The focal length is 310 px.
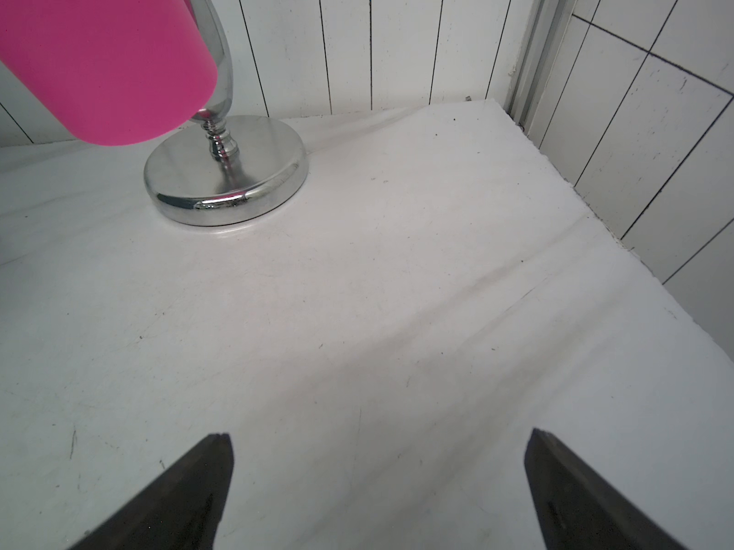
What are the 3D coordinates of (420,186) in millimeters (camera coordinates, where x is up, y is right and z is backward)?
(82, 54, -305)

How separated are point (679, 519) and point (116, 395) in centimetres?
30.1

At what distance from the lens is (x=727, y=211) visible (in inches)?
7.81

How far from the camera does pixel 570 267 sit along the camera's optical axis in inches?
9.44

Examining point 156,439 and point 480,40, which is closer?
point 156,439

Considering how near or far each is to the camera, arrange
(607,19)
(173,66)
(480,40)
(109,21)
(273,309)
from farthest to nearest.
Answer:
1. (480,40)
2. (607,19)
3. (273,309)
4. (173,66)
5. (109,21)

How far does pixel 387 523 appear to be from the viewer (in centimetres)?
14.3

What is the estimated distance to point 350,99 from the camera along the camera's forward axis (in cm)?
37.4

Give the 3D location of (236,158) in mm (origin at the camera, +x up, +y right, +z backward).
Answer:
(104, -124, -298)

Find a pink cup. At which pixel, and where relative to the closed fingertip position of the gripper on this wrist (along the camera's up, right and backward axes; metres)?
(91, 62), offset (0.134, -0.119, -0.037)

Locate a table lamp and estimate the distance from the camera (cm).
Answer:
(225, 181), 27.6 cm

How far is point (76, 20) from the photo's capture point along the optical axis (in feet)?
0.404

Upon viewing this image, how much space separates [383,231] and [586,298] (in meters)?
0.162

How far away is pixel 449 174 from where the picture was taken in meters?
0.317

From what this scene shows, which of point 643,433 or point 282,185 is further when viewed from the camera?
point 282,185

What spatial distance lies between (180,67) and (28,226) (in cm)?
24.8

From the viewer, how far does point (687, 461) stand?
0.504ft

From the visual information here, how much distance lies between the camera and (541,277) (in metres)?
0.232

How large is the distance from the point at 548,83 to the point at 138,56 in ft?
1.218
